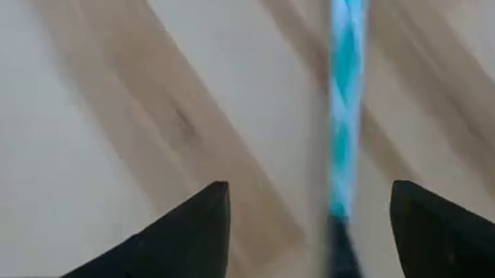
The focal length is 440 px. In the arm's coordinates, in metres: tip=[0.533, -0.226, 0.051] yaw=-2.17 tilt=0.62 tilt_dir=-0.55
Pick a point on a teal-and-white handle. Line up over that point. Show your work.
Teal-and-white handle: pixel (347, 82)
Spot straight below the gripper: (310, 215)
Offset right in the image ~ 0.014 m
Offset up in the image ~ 0.046 m
Image right, in the arm's axes = (cos(yaw), sin(yaw)) = (cos(-2.17), sin(-2.17)) = (-0.564, -0.826)
Image up, in the arm's axes = (-sin(yaw), cos(yaw)) = (0.826, -0.564)
Move = offset right * image right + offset up * image up = 0.014 * (-0.564, -0.826) + 0.046 * (0.826, -0.564) = (0.030, -0.038) m
Target = tip + move = (0.533, -0.226) + (0.030, -0.038) = (0.563, -0.264) m
Distance to move = sqrt(0.030**2 + (-0.038)**2) = 0.048 m
Lined up before moving (within 0.02 m)? 0.048 >= 0.02, so no
